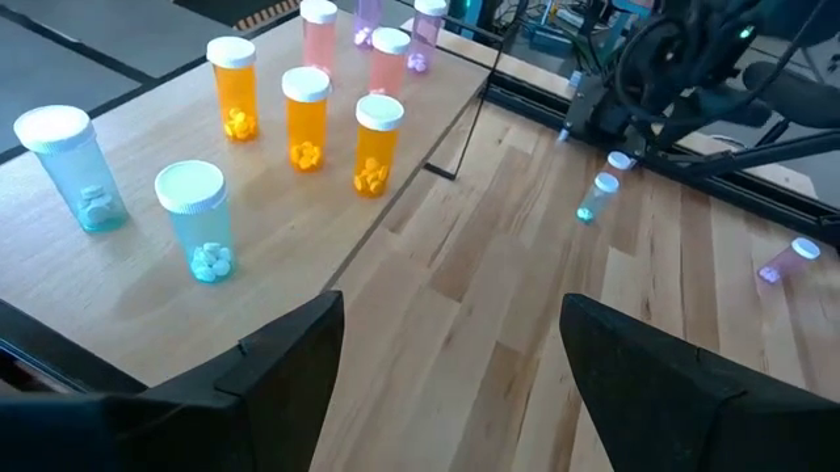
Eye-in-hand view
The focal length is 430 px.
If the arm must approach the pink medicine bottle at (319, 43) from the side without crossing over the white cap at (190, 189) in the image, should it come from the left or right? Return JSON.
Answer: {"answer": "right"}
Judging sizes from this photo as if everything were the same distance away, would you underestimate or overestimate the size of the pink medicine bottle at (319, 43) relative to the white cap at (190, 189)? Return JSON.
Answer: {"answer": "underestimate"}
Which direction, right or left, do you sweep the white cap at (190, 189) to get it farther from the gripper, as the camera sees it? Return JSON.
Answer: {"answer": "left"}
